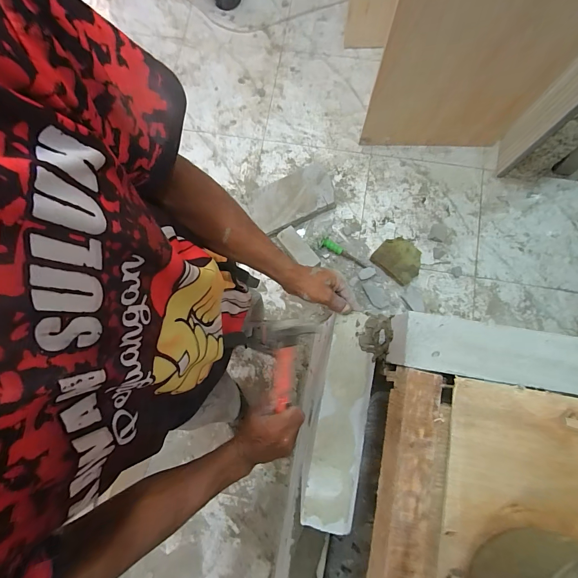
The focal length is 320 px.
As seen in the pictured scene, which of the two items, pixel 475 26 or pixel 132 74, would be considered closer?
pixel 132 74

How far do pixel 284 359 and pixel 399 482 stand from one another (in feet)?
3.006

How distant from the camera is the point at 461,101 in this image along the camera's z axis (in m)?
1.145

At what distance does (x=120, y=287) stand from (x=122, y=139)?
0.122 metres

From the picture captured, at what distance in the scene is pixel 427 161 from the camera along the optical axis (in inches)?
55.56

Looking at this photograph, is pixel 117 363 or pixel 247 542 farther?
pixel 247 542

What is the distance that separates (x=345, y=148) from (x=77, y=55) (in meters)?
1.398

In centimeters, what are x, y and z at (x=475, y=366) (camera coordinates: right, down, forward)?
(24.3, 10.1, 41.9)

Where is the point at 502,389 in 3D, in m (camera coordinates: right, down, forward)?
(0.268, 0.126, 0.403)

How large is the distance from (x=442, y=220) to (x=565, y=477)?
1160 millimetres

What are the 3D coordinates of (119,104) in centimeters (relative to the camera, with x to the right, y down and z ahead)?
(-12.4, -13.4, 23.4)

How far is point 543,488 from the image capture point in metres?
0.377

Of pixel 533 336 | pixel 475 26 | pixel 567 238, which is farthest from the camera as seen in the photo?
pixel 567 238

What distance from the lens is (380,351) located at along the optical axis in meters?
0.524

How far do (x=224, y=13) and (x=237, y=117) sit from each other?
592mm

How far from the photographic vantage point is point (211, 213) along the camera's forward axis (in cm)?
39.9

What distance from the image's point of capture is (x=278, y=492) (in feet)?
3.907

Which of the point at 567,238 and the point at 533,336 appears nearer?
the point at 533,336

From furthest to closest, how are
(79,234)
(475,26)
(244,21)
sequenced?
(244,21) > (475,26) > (79,234)

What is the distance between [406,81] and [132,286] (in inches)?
47.16

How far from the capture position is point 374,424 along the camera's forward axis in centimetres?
123.2

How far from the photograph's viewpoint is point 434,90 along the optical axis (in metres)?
1.110

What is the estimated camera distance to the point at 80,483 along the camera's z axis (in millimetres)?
265
